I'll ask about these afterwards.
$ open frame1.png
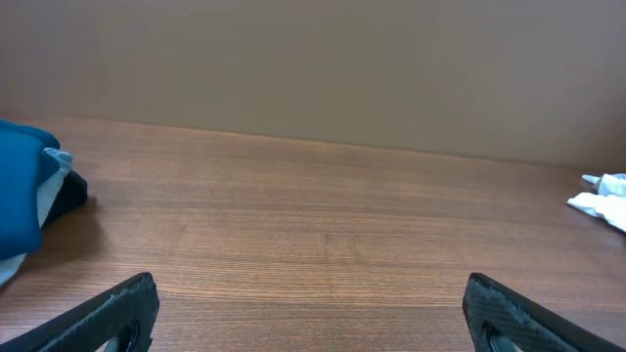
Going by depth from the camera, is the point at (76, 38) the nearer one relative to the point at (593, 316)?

no

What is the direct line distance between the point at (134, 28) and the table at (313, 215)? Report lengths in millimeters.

407

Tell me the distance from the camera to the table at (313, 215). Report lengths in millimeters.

416

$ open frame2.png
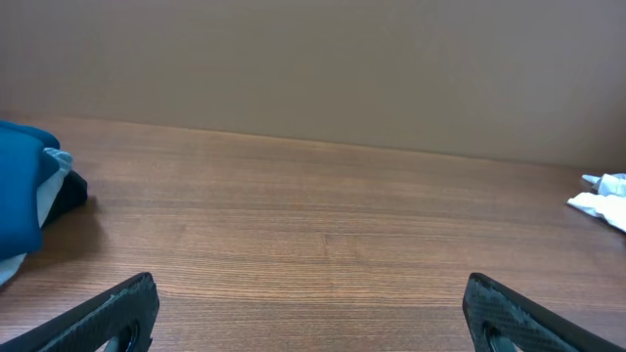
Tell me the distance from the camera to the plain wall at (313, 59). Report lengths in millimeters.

541

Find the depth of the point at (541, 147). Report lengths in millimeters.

679

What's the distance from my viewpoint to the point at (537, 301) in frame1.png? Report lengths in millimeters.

344

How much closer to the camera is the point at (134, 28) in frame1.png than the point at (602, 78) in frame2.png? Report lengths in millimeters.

111

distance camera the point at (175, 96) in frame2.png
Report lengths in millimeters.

557

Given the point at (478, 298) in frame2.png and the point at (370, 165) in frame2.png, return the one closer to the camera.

point at (478, 298) in frame2.png

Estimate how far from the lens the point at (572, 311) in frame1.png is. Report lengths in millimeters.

339

